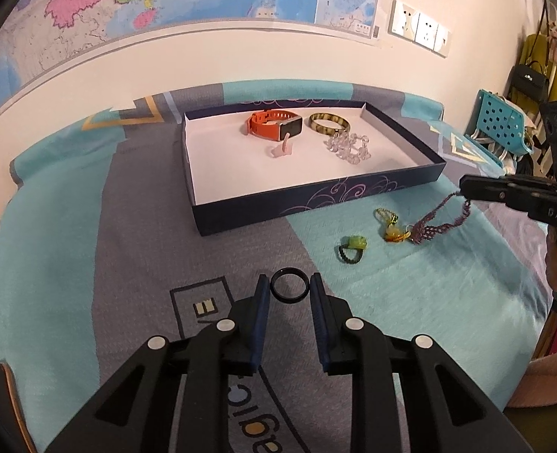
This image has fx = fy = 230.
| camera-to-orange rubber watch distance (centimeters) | 25.1 |
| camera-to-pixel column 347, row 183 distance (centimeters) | 18.6 |
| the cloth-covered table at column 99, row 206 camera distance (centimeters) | 18.1 |
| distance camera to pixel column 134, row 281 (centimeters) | 13.9 |
